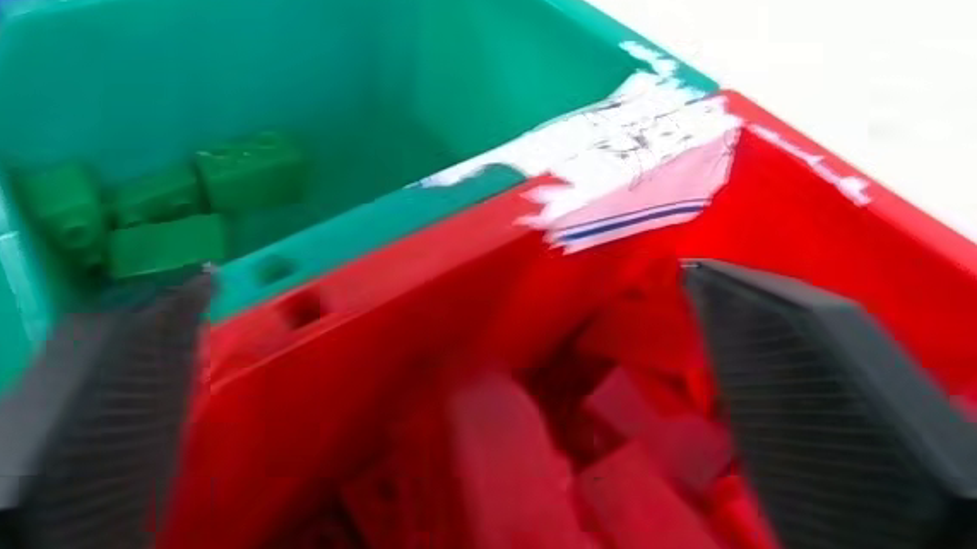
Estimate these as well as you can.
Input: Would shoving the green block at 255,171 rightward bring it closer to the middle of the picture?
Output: yes
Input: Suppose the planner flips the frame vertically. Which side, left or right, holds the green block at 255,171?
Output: left
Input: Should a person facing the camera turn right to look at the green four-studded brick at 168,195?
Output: yes
